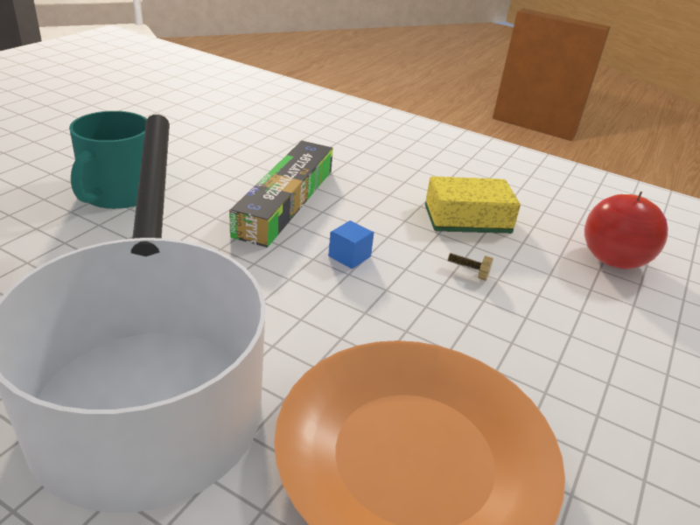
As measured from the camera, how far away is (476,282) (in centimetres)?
61.8

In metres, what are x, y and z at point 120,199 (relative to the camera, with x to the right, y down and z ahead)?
(-0.247, -0.067, 0.665)

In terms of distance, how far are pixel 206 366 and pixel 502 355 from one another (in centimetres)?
24.9

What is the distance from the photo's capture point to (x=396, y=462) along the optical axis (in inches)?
16.89

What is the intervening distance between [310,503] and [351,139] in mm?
586

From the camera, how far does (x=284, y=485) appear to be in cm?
38.7

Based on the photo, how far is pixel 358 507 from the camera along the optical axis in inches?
15.63

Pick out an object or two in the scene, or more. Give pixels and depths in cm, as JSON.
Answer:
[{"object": "box", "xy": [280, 194], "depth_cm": 65.6}, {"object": "bolt", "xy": [473, 264], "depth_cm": 61.8}, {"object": "sponge", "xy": [472, 205], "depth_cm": 67.2}, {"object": "pot", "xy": [134, 354], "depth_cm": 49.0}]

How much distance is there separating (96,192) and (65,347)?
23.5cm

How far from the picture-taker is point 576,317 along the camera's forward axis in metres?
0.59

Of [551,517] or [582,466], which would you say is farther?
[582,466]

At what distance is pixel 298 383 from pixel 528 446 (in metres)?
0.17

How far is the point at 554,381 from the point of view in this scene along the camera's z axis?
20.18 inches

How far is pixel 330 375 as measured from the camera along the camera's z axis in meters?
0.47

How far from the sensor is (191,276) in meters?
0.48

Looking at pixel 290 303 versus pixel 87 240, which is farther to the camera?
pixel 87 240

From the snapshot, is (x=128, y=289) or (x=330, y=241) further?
(x=330, y=241)

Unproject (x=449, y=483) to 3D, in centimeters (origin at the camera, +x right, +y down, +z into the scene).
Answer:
(6.7, 15.0, 41.9)
